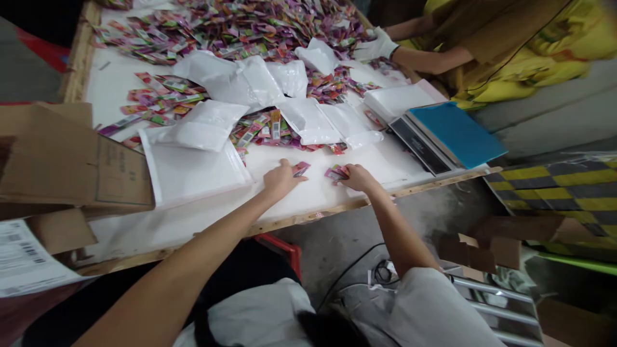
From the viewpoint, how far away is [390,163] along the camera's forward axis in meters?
0.496

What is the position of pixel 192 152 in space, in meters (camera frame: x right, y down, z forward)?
(-0.271, -0.070, 0.370)

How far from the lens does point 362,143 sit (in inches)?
19.23

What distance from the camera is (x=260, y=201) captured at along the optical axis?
0.935 ft

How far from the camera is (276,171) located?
351mm

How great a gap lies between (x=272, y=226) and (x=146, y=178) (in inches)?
11.90

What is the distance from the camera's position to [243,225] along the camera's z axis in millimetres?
250

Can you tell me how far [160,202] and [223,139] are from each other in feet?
0.712

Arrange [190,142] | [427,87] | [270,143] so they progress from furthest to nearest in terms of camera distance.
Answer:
[427,87], [270,143], [190,142]

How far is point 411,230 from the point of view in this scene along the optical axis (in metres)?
0.300

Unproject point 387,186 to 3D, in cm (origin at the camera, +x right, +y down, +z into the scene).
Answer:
(25.3, 5.0, 46.2)

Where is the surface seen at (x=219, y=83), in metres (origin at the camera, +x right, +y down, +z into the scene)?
(-0.208, -0.296, 0.376)

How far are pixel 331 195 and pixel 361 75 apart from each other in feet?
2.389

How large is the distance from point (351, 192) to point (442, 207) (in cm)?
132.1

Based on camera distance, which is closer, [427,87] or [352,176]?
[352,176]

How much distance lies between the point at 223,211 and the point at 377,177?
1.441 feet

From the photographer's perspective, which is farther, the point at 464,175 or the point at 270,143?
the point at 464,175

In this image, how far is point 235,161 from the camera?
380 mm

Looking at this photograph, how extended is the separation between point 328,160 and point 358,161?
0.334ft

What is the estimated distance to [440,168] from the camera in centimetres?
44.1

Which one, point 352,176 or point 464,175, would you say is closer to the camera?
point 352,176

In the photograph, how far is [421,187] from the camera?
0.445 m

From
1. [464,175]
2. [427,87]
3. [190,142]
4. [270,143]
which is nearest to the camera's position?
[190,142]
